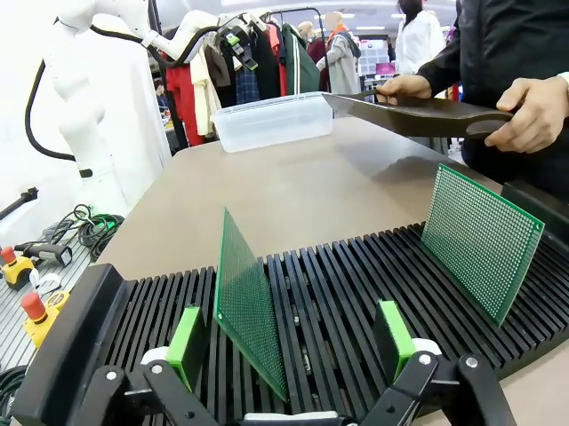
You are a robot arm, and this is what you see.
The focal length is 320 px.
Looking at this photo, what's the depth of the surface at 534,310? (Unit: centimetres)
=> about 17.2cm
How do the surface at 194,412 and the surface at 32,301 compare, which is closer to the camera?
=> the surface at 194,412
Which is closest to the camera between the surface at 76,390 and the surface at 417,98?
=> the surface at 76,390
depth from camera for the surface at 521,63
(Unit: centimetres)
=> about 39.0cm
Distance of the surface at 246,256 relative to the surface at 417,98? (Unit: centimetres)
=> about 63.7cm
